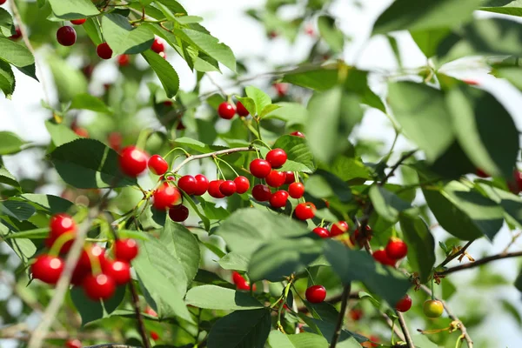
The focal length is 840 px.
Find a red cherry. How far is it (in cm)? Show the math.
Pixel: (47, 269)
Edges: (30, 268), (63, 269)
Apparent span = √((63 − 30)² + (269 − 268)²) = 33 px
Actual span ≈ 1.9 cm
Distance from the camera = focal length × actual span ÷ apparent span = 840 × 1.9 ÷ 33 = 48.4 cm
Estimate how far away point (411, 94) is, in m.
0.47
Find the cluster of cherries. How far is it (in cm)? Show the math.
Pixel: (89, 261)
Edges: (37, 256), (130, 274)
Apparent span = √((130 − 37)² + (274 − 256)²) = 95 px
Actual span ≈ 5.7 cm
Distance from the camera = focal length × actual span ÷ apparent span = 840 × 5.7 ÷ 95 = 50.4 cm
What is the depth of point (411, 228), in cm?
55.0
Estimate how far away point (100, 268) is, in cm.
50.6
